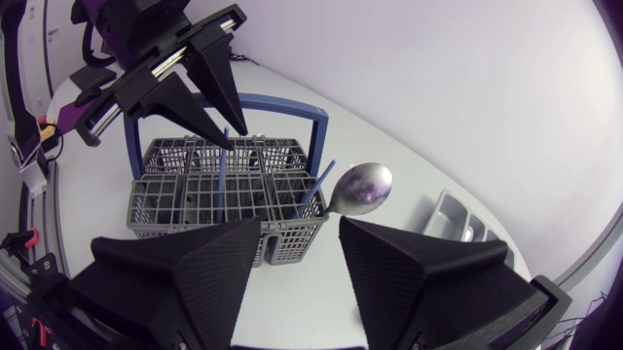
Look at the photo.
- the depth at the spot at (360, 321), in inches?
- 9.8 inches
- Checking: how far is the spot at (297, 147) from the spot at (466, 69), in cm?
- 55.6 centimeters
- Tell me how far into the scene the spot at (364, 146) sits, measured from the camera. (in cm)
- 60.6 centimeters
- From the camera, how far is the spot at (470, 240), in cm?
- 38.2 centimeters
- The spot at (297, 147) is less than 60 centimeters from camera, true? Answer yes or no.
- Yes
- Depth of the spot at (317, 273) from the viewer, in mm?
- 300 millimeters
